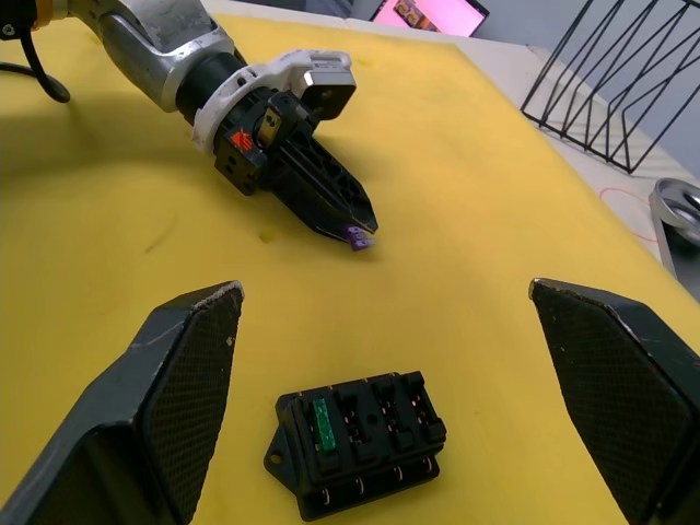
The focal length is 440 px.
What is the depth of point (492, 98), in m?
0.51
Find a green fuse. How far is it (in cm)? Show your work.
Pixel: (325, 423)
Edges: (318, 398), (330, 451)
Size in pixels = sqrt((330 - 318)**2 + (451 - 398)**2) = 54 px
Physical size ~ 2.2 cm
Distance from the camera = focal length * physical size / size in pixels = 440 * 2.2 / 54 = 17.9 cm
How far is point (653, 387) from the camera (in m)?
0.07
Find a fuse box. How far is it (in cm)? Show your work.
Pixel: (361, 443)
Edges: (266, 468), (435, 411)
Size in pixels = sqrt((435 - 266)**2 + (468 - 411)**2) = 178 px
Physical size ~ 7.4 cm
Distance from the camera = focal length * physical size / size in pixels = 440 * 7.4 / 178 = 18.3 cm
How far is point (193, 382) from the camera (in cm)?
7.2
